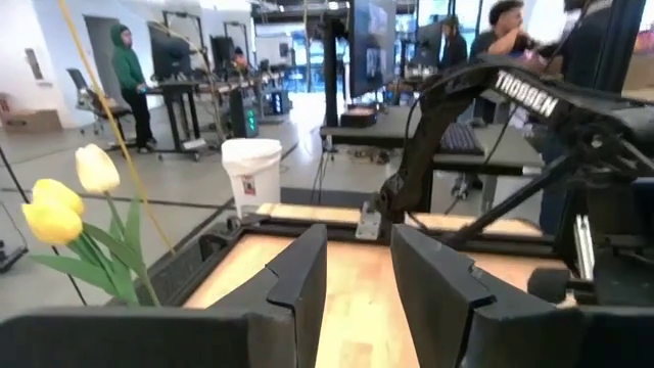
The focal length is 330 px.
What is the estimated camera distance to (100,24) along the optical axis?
5.277m

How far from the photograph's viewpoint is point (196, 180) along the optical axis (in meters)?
3.954

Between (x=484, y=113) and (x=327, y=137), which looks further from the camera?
(x=484, y=113)

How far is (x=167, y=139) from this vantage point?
16.757 ft

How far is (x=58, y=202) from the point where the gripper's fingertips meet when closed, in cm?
31.4

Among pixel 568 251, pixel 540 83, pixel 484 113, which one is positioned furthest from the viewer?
pixel 484 113

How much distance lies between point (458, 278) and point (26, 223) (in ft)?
13.116

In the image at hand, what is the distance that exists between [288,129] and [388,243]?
483.8 cm

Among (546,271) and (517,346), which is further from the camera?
(546,271)

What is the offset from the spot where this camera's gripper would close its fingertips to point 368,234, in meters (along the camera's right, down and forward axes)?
(0.081, 0.092, 0.676)

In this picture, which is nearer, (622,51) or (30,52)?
(622,51)

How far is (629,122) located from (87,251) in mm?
543

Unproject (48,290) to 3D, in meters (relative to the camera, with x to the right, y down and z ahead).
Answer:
(-1.818, 0.667, 2.118)

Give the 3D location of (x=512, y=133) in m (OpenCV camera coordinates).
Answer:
(0.808, -0.240, 1.457)

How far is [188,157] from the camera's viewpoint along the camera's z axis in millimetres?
4830

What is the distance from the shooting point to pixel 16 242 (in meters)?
2.628

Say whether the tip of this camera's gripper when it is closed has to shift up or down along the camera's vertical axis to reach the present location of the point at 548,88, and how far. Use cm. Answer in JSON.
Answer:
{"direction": "up", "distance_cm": 13.7}

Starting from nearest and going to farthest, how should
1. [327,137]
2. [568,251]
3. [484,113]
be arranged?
[568,251]
[327,137]
[484,113]

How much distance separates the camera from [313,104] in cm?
581.0

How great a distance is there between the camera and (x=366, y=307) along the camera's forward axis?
0.591 meters

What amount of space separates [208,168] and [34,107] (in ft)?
12.929

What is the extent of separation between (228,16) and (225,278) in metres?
5.805

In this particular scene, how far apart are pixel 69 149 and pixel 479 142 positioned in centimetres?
606.3

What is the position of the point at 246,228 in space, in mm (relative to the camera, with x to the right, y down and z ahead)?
(-211, 104, 844)

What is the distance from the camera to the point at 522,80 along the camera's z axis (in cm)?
41.2

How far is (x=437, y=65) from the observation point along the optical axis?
3.503 metres

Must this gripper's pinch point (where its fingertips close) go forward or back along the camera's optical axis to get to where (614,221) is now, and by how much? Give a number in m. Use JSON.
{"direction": "forward", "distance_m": 0.225}
